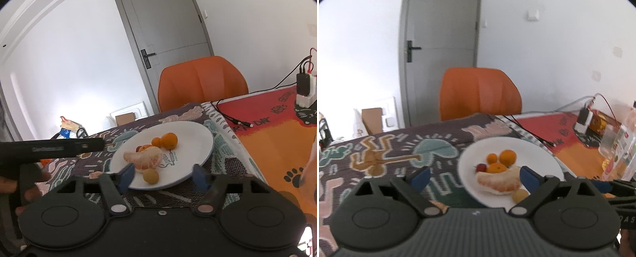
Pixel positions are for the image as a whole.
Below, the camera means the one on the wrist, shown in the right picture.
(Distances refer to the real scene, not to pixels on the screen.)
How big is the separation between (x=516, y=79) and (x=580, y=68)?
58.5 cm

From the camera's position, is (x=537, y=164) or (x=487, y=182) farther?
(x=537, y=164)

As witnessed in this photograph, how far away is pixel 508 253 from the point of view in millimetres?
34

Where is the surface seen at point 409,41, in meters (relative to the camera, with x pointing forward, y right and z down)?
(1.206, -0.686, -0.893)

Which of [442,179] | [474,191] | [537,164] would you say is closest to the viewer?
[474,191]

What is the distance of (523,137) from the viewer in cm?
41.5

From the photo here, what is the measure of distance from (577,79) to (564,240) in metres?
0.921

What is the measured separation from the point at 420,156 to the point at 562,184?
0.306 metres

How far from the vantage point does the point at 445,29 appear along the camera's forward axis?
4.331 feet

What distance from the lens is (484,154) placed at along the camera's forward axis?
1.044 feet

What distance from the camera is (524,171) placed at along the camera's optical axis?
0.125m

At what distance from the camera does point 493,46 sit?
1322 millimetres

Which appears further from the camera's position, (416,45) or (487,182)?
(416,45)

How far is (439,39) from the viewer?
1348 millimetres

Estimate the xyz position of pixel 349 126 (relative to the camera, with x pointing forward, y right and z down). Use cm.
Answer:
(106.5, -127.5, -3.3)

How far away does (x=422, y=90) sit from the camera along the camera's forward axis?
1.518m

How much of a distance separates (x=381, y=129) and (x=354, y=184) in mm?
1423
